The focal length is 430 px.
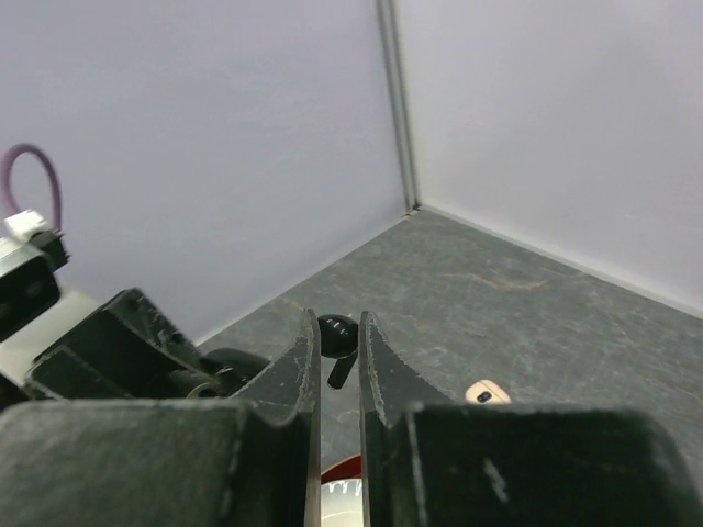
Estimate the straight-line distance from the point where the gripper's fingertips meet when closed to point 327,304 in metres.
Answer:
0.626

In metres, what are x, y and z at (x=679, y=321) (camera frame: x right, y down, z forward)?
(0.458, 0.079, 0.588)

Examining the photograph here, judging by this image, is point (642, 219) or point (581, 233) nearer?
point (642, 219)

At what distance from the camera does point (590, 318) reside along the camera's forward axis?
623mm

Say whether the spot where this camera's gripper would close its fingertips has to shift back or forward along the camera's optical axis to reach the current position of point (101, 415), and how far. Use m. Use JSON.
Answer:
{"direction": "back", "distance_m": 0.115}

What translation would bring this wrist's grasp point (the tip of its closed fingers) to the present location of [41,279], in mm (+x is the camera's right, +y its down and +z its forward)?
(-161, -13, 76)

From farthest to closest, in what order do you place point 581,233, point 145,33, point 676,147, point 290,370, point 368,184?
1. point 368,184
2. point 581,233
3. point 145,33
4. point 676,147
5. point 290,370

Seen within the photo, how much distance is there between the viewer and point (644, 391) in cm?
51.8

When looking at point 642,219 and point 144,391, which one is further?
point 642,219

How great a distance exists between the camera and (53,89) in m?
0.563

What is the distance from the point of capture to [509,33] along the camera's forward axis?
0.647m

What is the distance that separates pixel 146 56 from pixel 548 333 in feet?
2.312

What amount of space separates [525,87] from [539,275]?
11.95 inches

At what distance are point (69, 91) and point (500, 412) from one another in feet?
2.329

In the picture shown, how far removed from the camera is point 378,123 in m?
0.898

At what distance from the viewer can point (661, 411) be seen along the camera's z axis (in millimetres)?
494

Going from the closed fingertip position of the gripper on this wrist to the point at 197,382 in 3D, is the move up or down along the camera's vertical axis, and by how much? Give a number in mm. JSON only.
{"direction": "down", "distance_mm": 45}

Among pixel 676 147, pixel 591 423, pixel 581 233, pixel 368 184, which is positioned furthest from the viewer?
pixel 368 184

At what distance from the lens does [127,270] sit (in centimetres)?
71.2

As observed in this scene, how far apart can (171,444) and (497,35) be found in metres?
0.773

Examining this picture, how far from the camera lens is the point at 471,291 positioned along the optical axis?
722mm

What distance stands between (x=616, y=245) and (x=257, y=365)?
654mm

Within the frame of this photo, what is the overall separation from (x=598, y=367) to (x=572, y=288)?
0.524 ft

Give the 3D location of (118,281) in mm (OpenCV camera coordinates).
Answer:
(-385, 29, 710)

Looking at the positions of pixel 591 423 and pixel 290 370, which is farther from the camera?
pixel 290 370

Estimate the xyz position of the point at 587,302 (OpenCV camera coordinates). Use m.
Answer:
(0.362, 0.058, 0.650)

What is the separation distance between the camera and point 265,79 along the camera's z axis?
725 millimetres
